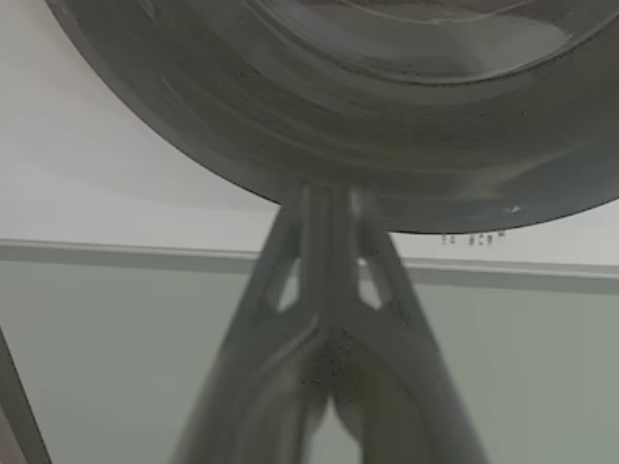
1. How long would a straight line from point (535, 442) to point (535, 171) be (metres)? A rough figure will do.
~0.34 m
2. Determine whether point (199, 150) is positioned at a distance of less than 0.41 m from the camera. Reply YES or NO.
NO
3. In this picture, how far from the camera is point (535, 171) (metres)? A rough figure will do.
I'd say 0.51 m.
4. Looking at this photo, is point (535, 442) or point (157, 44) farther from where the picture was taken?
Point (535, 442), I'd say.
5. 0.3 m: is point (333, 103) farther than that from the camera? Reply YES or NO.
YES
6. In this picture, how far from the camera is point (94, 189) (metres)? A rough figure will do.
I'd estimate 0.63 m.
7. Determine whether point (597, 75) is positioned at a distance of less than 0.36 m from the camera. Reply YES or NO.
NO
